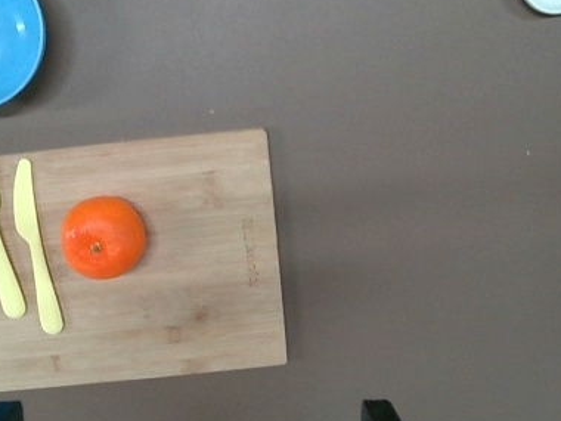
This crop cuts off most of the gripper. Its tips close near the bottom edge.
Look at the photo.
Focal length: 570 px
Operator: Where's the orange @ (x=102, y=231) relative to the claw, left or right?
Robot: left
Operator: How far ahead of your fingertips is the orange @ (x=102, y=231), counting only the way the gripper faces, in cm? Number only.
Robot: 33.1
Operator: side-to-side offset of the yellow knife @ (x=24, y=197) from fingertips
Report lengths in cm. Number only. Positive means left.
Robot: 18.6
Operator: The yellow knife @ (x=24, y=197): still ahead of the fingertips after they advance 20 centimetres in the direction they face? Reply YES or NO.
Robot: YES
